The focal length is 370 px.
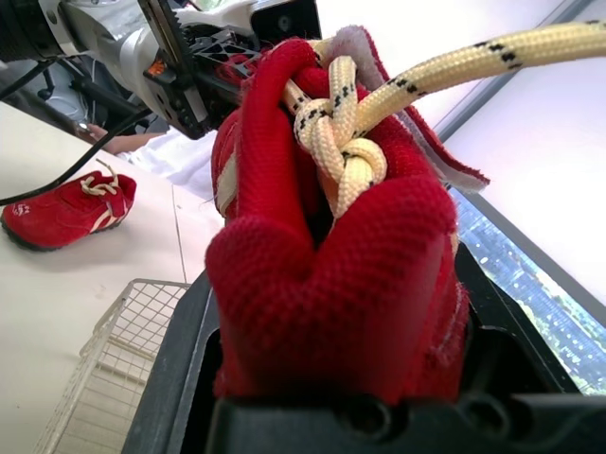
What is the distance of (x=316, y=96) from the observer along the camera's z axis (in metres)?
0.07

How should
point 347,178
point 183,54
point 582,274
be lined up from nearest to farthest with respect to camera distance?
point 347,178, point 183,54, point 582,274

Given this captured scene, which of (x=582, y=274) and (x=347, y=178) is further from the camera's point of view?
(x=582, y=274)

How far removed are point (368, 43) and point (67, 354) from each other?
373mm

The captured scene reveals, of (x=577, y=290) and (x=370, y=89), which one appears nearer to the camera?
(x=370, y=89)

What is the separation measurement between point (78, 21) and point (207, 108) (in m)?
0.14

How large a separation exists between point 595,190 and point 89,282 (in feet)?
3.25

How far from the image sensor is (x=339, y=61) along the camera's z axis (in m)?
0.07

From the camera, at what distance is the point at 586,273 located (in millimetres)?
793

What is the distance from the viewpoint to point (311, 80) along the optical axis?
70 millimetres

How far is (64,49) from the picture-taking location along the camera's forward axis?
0.874 feet

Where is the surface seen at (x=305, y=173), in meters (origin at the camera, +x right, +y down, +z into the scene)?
(0.000, -0.009, 0.064)

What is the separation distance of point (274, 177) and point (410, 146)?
24mm

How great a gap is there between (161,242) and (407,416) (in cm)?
54.2

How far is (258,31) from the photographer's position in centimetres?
21.0

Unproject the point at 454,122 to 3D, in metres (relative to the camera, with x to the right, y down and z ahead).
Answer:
(0.413, -0.288, 1.001)

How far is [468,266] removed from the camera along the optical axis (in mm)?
80

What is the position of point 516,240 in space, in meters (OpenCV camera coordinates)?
(0.513, 0.033, 0.876)

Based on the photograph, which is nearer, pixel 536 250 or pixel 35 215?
pixel 35 215

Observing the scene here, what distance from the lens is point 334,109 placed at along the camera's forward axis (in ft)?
0.21

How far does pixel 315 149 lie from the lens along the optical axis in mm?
61

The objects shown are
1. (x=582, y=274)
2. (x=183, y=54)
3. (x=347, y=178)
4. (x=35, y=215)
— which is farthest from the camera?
(x=582, y=274)

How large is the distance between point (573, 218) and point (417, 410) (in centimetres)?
97.9
